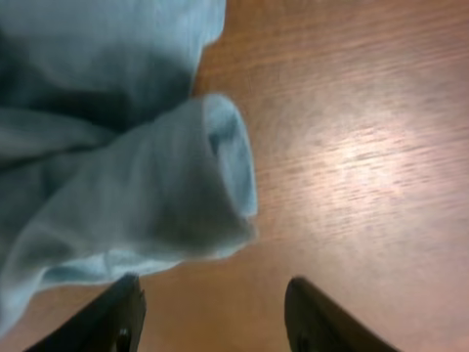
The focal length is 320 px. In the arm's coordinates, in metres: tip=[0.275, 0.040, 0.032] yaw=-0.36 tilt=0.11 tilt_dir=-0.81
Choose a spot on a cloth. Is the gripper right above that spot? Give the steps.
Cloth: at (78, 170)
Where the gripper would land: (204, 212)
Error right in the image ~ -0.044 m
Error up in the image ~ 0.025 m
Image right, in the arm's axes = (cos(yaw), sin(yaw)) = (cos(-0.36), sin(-0.36)) = (0.936, -0.352)
Image up, in the arm's axes = (-sin(yaw), cos(yaw)) = (0.352, 0.936)
Move = error right * image right + error up * image up = -0.044 * (0.936, -0.352) + 0.025 * (0.352, 0.936) = (-0.032, 0.039) m
Target = tip + move = (0.275, 0.040) + (-0.032, 0.039) = (0.243, 0.079) m
Distance to move = sqrt((-0.032)**2 + 0.039**2) = 0.050 m
Lined up (within 0.02 m)? 0.050 >= 0.02, so no
